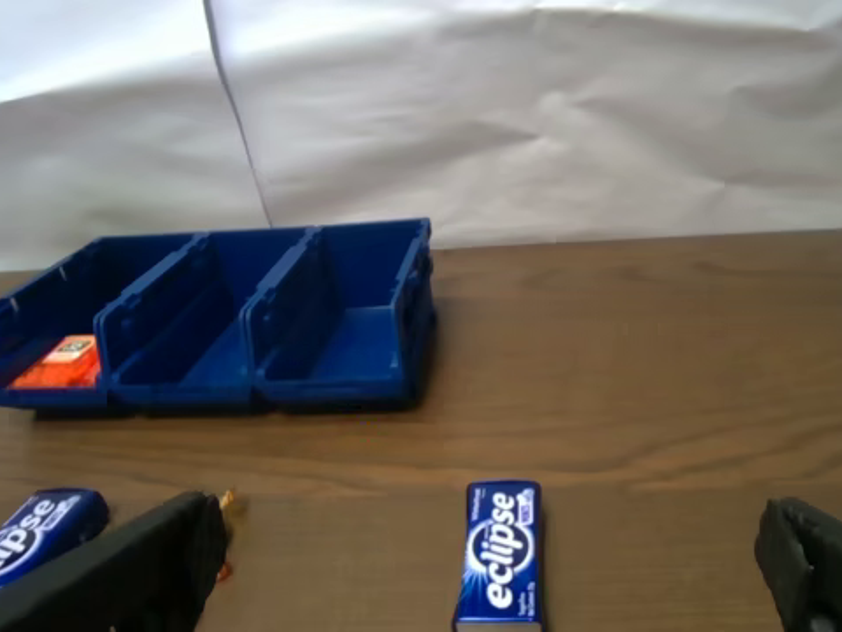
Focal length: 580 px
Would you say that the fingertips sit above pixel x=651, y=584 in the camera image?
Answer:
Yes.
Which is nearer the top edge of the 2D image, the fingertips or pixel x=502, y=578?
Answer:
The fingertips are closer to the top edge than pixel x=502, y=578.
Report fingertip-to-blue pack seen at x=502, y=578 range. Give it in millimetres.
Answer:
It's 164 millimeters.
